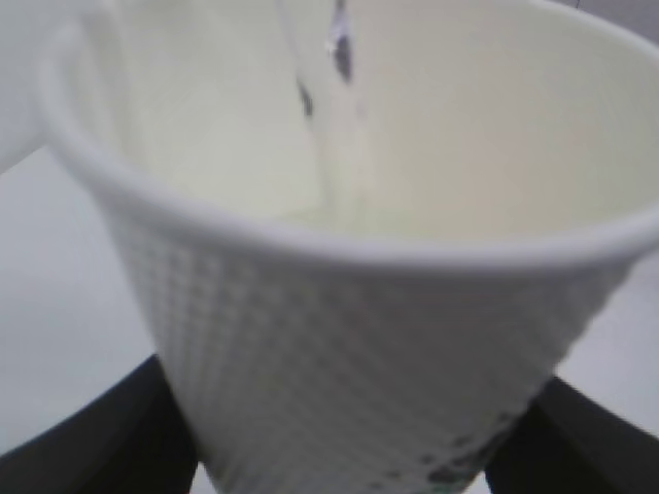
point (21, 463) vs point (491, 466) closest: point (21, 463)
Euclidean point (21, 463)–point (45, 172): 46.1 cm
depth of point (556, 459): 7.6 cm
line length point (581, 414) to point (56, 277): 35.3 cm
depth to point (45, 172): 46.5 cm
distance between point (556, 459) and point (5, 464): 7.7 cm
